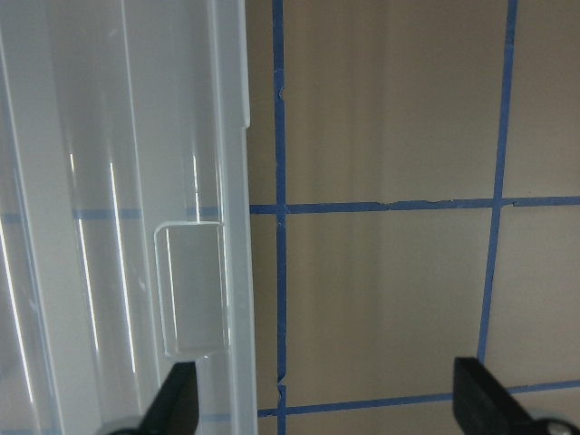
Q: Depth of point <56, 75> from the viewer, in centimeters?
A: 38.2 cm
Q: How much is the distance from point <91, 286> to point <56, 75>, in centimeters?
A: 20.5 cm
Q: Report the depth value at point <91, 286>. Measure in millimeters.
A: 429 mm
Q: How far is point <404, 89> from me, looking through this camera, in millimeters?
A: 424 mm
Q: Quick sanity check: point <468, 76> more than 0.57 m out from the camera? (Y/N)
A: N
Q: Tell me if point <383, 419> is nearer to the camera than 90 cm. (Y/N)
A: Y
